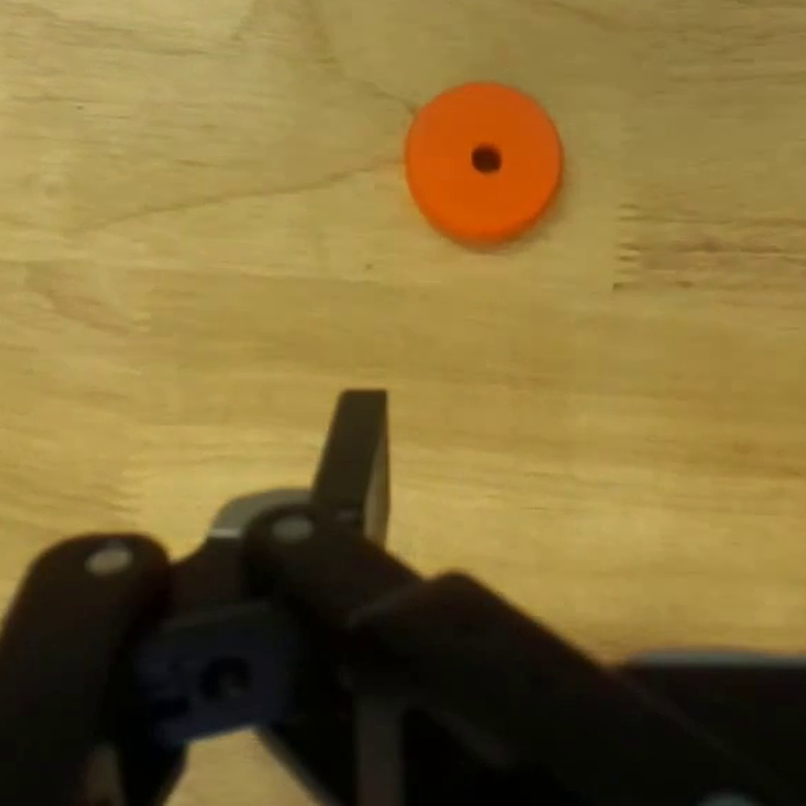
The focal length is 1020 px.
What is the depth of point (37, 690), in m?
0.088
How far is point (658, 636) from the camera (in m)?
0.243
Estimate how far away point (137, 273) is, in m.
0.239
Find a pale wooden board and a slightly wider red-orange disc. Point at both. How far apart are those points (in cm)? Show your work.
Pale wooden board: at (13, 53), depth ~ 24.1 cm
Slightly wider red-orange disc: at (485, 147), depth ~ 24.0 cm
Offset across the image ~ 11.3 cm
Depth offset = 24.1 - 24.0 = 0.1 cm
Distance = sqrt(offset across the image**2 + depth offset**2) = sqrt(11.3**2 + 0.1**2) = 11.3 cm
